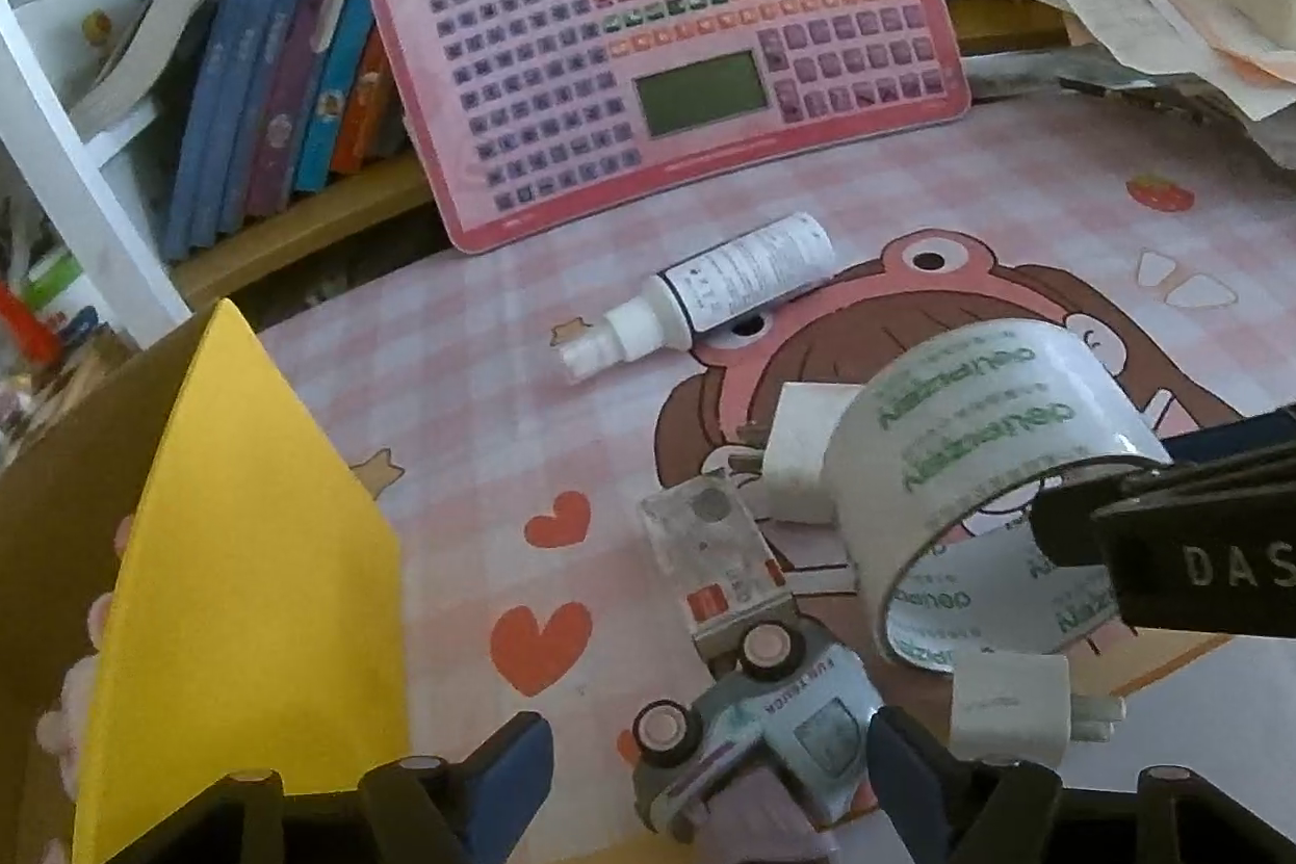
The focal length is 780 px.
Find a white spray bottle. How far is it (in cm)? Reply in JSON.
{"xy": [713, 294], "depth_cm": 28.8}
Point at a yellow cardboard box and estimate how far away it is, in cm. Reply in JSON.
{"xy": [224, 570], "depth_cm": 15.3}
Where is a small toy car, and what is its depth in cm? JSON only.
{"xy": [765, 741], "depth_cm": 16.1}
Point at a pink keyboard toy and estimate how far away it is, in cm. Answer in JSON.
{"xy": [671, 19], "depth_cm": 35.8}
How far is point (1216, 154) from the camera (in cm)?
34.3
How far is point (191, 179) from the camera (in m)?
0.409
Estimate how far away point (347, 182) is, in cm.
44.3
